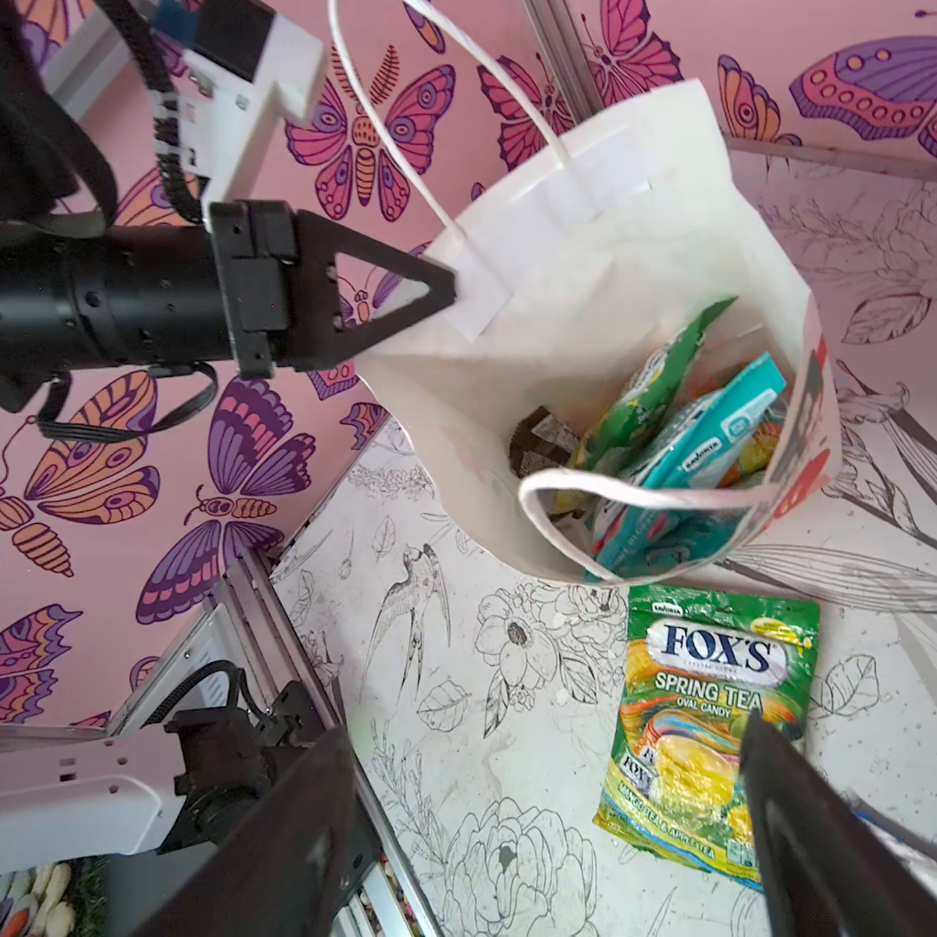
Suppose this photo were printed on window glass so it reads correctly from indoors. Seen from indoors, is the small dark wrapper at (539, 434) to the right or left of the teal packet at (717, 438)?
a. left b. right
Answer: a. left
A list sorted from nearest to farthest from the camera puts the small dark wrapper at (539, 434) before the teal packet at (717, 438). Is that order wrong or correct?
a. correct b. wrong
Answer: b. wrong
If the small dark wrapper at (539, 434) tows the teal packet at (717, 438) behind it, which way is the pair heading in the image, left or right?
a. left b. right
Answer: a. left
